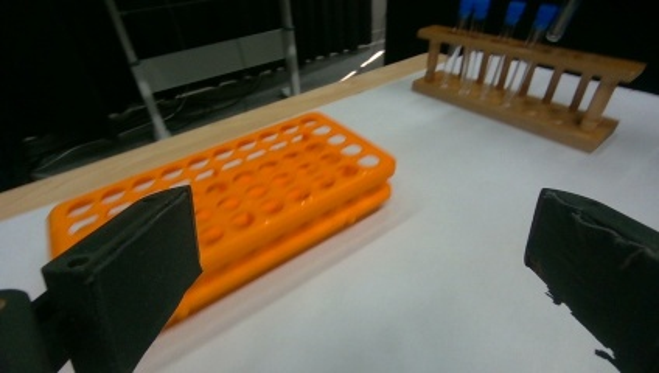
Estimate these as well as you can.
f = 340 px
### The spot at (282, 271) closer than 0.13m to the lens? Yes or no?
no

### Give the depth of the spot at (38, 78) relative to the camera.
1.373m

### i need the depth for the spot at (380, 156)
0.280m

### Estimate, in the real 3D scene, the distance from the spot at (137, 230) to the spot at (176, 75).
1.735m

